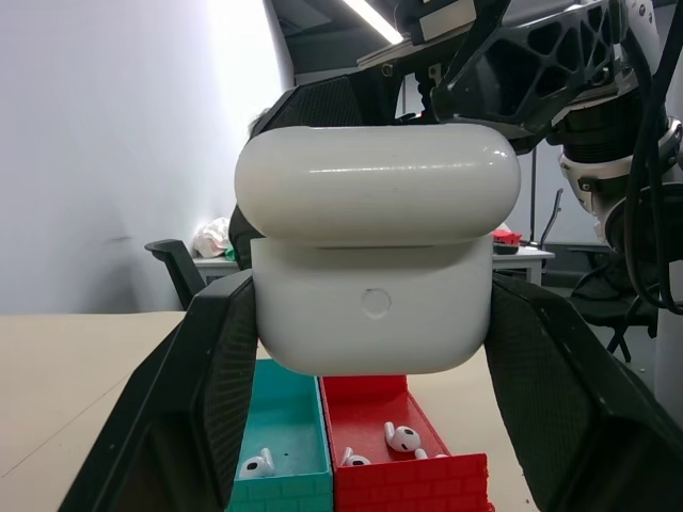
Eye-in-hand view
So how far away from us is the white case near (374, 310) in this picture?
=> It's roughly 8.5cm from the lens.
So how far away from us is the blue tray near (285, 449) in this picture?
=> It's roughly 27.9cm from the lens.
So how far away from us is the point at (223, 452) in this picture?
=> It's roughly 6.7cm from the lens.
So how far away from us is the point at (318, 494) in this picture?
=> It's roughly 19.4cm from the lens.
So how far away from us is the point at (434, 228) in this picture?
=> It's roughly 7.5cm from the lens.
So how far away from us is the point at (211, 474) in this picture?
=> It's roughly 6.4cm from the lens.
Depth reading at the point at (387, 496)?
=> Approximately 19.7cm.
